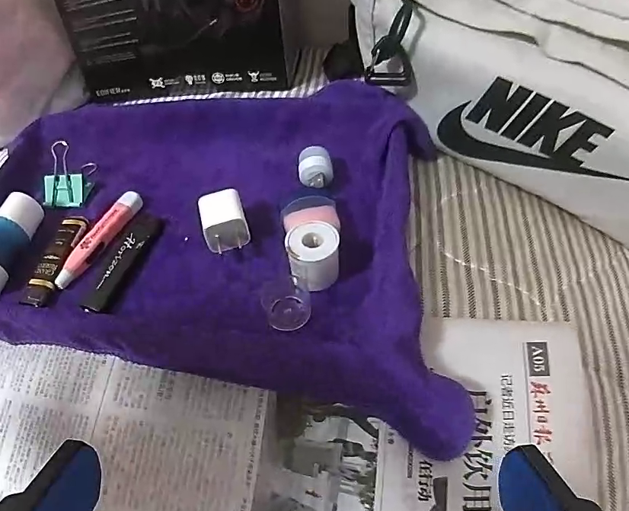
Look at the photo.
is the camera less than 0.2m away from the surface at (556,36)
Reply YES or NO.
NO
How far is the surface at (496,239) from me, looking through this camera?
about 0.303m
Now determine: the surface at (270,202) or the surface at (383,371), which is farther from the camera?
the surface at (270,202)
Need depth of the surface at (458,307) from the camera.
about 0.271m
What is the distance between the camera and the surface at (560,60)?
about 0.248m
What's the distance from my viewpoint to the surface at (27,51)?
about 0.359m
